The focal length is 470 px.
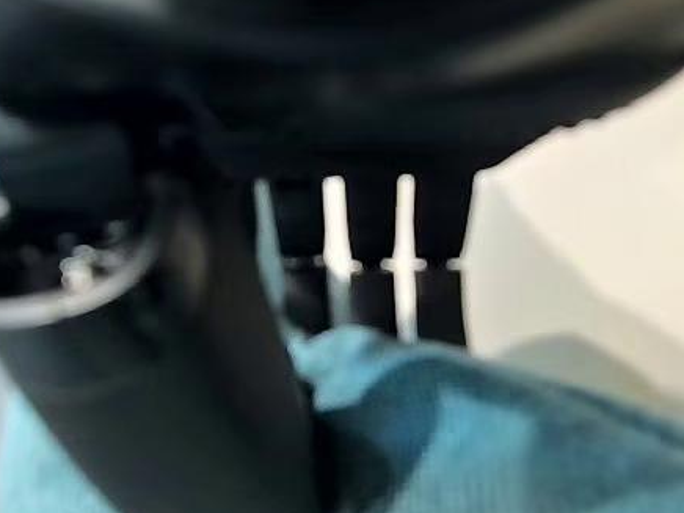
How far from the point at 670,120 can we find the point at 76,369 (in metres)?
0.339

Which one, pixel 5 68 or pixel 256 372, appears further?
pixel 256 372

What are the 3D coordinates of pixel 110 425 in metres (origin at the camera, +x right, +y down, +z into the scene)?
(-0.031, 0.023, 0.065)

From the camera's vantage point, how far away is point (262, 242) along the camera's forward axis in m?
0.132

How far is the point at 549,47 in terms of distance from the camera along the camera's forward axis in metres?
0.050

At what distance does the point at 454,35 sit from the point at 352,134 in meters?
0.017

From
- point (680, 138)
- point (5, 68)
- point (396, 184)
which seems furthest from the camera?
point (680, 138)

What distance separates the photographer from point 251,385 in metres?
0.071

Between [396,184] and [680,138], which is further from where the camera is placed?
[680,138]

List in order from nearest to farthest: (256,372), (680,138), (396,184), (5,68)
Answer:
(5,68)
(256,372)
(396,184)
(680,138)

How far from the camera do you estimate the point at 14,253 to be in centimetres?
6.3

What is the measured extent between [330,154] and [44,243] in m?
0.040

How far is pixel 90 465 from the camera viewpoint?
70 mm

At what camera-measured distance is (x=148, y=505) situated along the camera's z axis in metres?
0.074

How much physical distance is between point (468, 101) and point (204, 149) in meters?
0.035

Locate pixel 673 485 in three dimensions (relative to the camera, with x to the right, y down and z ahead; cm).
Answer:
(4.4, 3.0, 6.0)

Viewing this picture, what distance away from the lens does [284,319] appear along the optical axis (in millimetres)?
145

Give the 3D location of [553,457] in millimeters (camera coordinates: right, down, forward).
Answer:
(35, 33, 76)

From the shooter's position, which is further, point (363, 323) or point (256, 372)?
point (363, 323)

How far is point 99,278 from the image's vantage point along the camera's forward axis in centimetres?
5.8

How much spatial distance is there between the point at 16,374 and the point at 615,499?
0.086m

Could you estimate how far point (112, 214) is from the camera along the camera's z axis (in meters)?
0.061

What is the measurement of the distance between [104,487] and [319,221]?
84 mm
